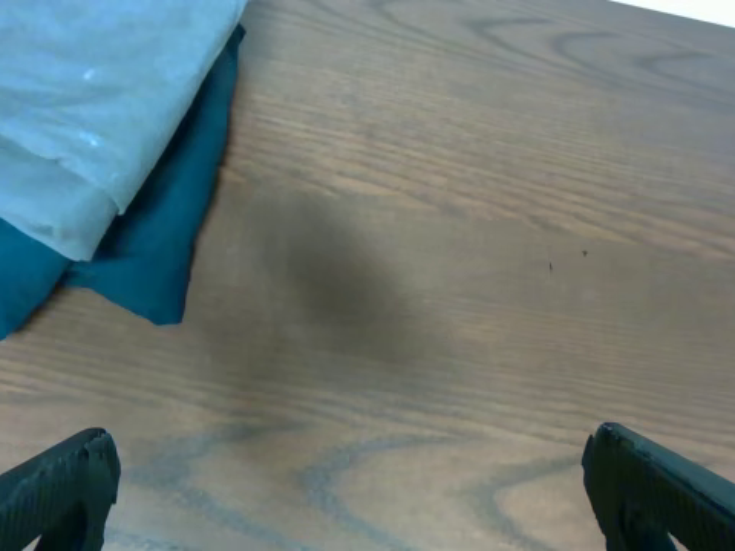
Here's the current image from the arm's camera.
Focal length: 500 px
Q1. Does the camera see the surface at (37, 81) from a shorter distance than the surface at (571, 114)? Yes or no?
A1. yes

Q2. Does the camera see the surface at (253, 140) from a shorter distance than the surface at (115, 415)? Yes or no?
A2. no

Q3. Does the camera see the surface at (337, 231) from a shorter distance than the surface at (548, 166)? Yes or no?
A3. yes

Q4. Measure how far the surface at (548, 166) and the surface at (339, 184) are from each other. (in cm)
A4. Taking depth into account, the surface at (548, 166) and the surface at (339, 184) are 20.0 cm apart.

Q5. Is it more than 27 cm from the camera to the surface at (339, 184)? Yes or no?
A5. yes

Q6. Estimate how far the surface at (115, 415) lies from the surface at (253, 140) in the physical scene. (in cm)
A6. The Euclidean distance from the surface at (253, 140) to the surface at (115, 415) measures 23.7 cm.

